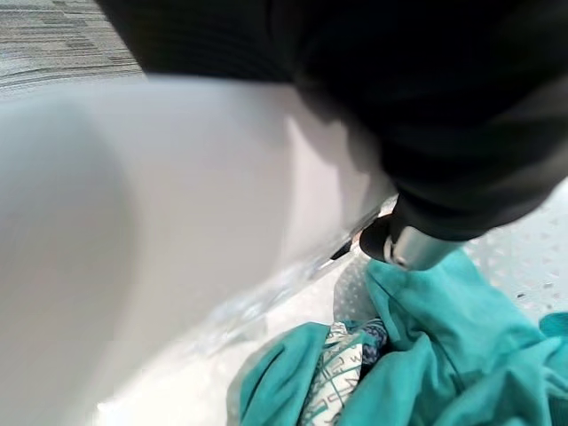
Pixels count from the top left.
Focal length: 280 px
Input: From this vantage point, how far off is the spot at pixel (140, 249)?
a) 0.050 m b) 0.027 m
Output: a)
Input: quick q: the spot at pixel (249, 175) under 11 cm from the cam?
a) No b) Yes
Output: b)
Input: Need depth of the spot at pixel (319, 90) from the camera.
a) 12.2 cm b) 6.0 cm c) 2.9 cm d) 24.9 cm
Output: b)
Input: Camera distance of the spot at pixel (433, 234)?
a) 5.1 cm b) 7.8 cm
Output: b)
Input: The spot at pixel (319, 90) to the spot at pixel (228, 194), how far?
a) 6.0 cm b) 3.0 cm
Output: b)
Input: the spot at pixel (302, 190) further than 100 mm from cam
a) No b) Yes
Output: a)
